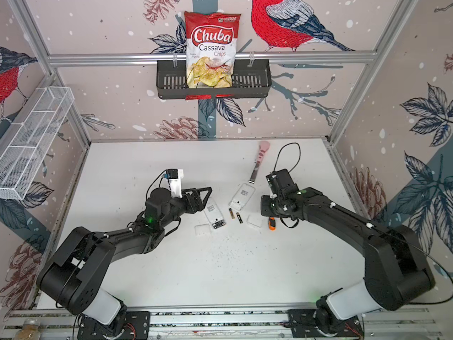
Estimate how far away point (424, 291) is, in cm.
45.1
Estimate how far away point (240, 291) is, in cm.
81.4
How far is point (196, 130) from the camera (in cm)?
124.3
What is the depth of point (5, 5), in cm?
77.5
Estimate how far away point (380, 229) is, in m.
0.484
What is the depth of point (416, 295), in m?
0.445
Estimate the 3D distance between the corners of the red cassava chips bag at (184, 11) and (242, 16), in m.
0.191
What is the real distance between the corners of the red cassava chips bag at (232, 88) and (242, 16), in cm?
23.0
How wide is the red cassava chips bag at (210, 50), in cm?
17.1
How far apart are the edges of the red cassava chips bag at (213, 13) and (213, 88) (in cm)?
23.2
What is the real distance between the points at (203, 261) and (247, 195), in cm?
30.4
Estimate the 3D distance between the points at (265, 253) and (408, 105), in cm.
66.1
